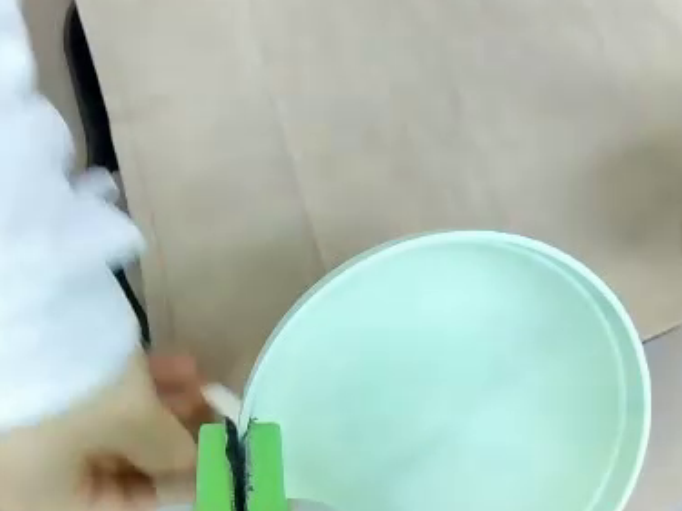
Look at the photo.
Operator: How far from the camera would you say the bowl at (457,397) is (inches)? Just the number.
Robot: 7
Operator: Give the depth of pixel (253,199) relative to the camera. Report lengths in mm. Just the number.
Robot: 351
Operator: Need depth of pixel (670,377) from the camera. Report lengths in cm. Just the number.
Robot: 44
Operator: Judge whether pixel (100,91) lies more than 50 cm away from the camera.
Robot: No.
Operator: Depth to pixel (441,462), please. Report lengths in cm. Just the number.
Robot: 18
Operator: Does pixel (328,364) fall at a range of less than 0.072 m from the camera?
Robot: No.
